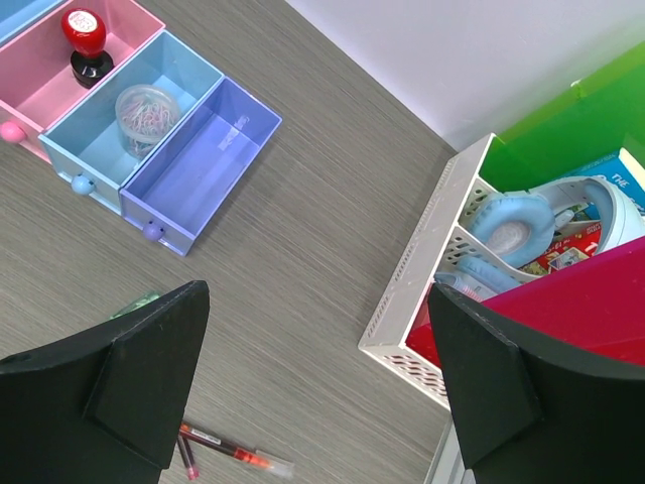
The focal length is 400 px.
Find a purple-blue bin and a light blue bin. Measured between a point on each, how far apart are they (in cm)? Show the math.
Purple-blue bin: at (177, 191), depth ≈ 42.6 cm
Light blue bin: at (104, 163), depth ≈ 40.4 cm
Difference across the image ≈ 7.3 cm
Depth difference = 42.6 − 40.4 = 2.2 cm
Total distance = √(difference across the image² + depth difference²) = √(7.3² + 2.2²) = 7.6 cm
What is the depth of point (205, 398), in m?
0.39
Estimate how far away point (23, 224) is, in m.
0.36
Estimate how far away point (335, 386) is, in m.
0.44
